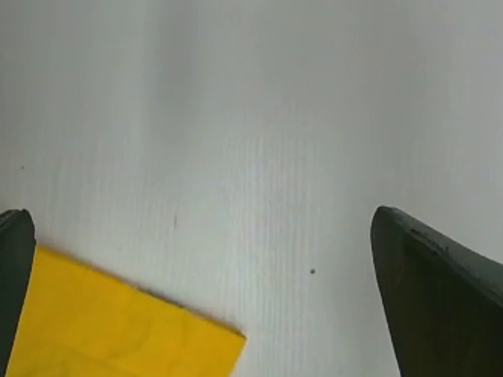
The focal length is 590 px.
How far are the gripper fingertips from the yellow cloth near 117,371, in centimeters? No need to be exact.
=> 20 cm
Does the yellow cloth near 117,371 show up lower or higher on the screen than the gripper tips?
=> lower
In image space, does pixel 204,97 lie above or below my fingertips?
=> above
